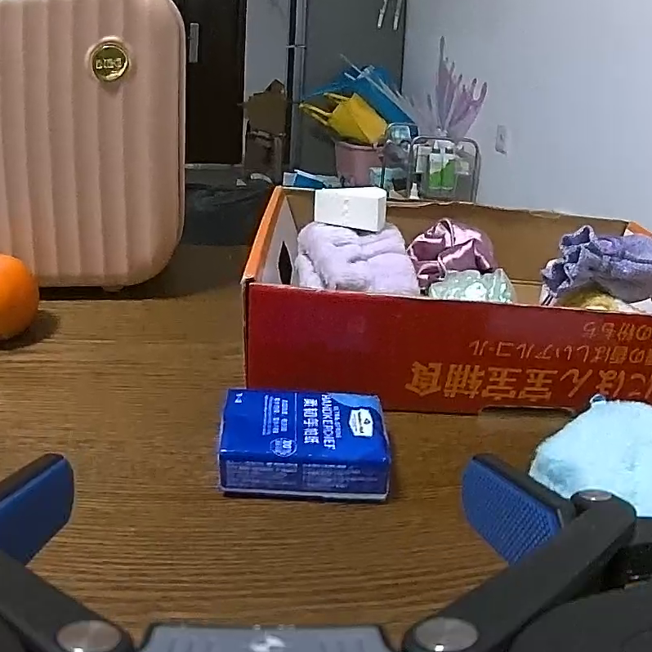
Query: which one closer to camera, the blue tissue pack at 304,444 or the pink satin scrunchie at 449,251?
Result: The blue tissue pack is in front.
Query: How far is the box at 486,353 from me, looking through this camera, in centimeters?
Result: Approximately 30.1 cm.
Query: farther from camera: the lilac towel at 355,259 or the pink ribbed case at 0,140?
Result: the pink ribbed case
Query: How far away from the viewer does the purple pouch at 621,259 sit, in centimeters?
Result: Roughly 32.0 cm.
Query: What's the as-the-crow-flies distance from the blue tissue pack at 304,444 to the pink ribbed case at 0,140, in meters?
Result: 0.297 m
